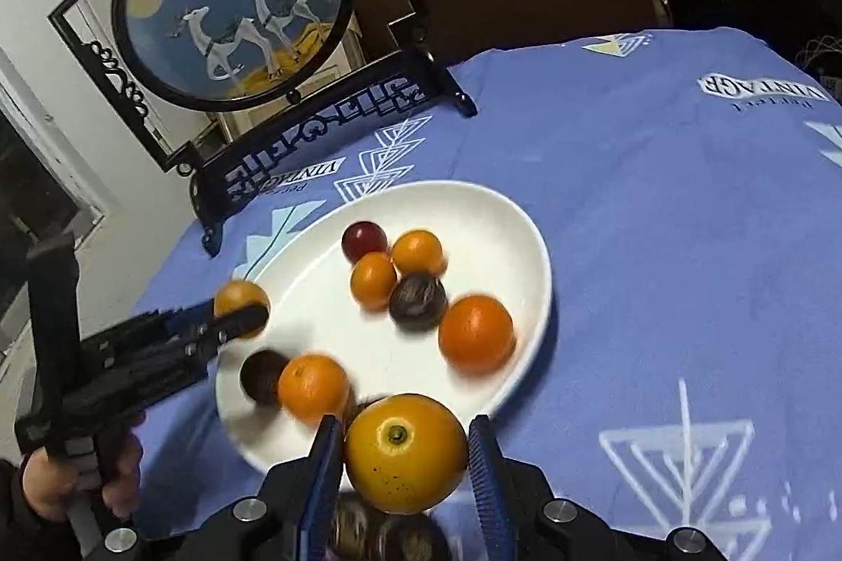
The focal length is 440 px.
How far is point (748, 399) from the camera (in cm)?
17.9
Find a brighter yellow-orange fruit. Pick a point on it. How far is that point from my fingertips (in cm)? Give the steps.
Where the fingertips would meet: pixel (411, 438), depth ≈ 12.9 cm
Brighter yellow-orange fruit: pixel (406, 451), depth ≈ 11.2 cm
Ahead = object depth − fingertip depth = 11.2 − 12.9 = -1.7 cm
Right of the fingertips ≈ -0.1 cm
Down from the fingertips ≈ -0.1 cm
Straight-line distance = √(ahead² + right² + down²) = √((-1.7)² + (-0.1)² + (-0.1)²) = 1.7 cm
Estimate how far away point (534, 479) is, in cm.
9.1
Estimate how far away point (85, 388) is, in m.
0.180
